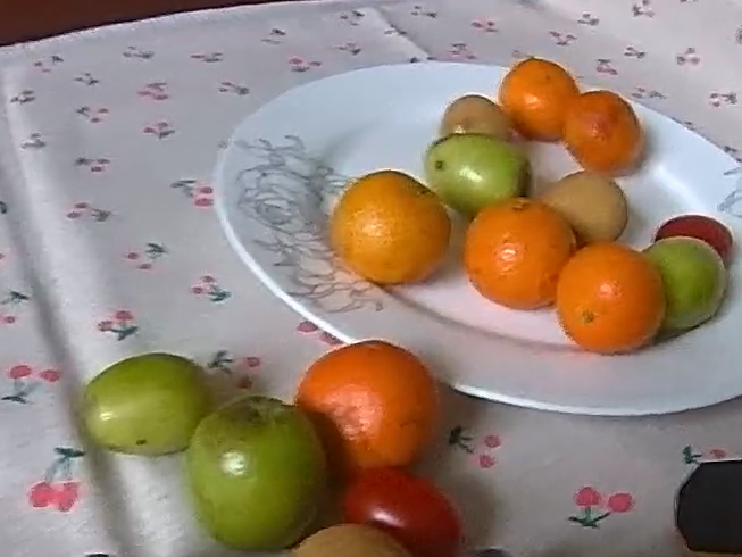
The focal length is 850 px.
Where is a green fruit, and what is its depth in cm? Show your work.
Location: (258, 454)
Opposite edges: (256, 396), (256, 549)
Apparent span = 549 - 396 = 153 px
Physical span ≈ 3.2 cm
Distance = focal length × physical span / apparent span = 850 × 3.2 / 153 = 17.8 cm
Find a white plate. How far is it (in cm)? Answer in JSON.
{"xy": [302, 146], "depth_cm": 29.4}
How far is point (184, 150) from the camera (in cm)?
30.8
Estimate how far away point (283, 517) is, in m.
0.17
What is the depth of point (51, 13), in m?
0.37
